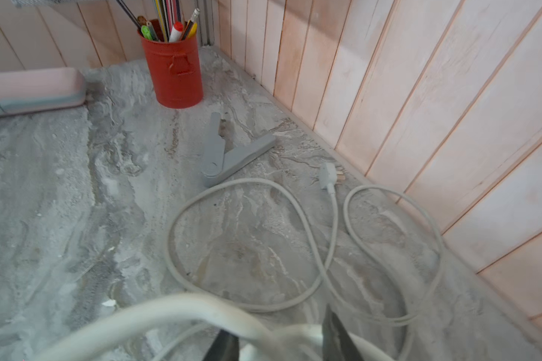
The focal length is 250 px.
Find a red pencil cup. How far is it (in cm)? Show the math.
Position in the image: (172, 59)
Endpoints: (148, 68), (198, 57)
Apparent size = sqrt((198 - 148)^2 + (68 - 57)^2) = 51 px
True size: about 8.7 cm
Distance = focal length * true size / apparent size = 250 * 8.7 / 51 = 42.6 cm
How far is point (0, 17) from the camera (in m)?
0.456
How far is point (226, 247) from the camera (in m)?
0.324
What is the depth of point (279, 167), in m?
0.421
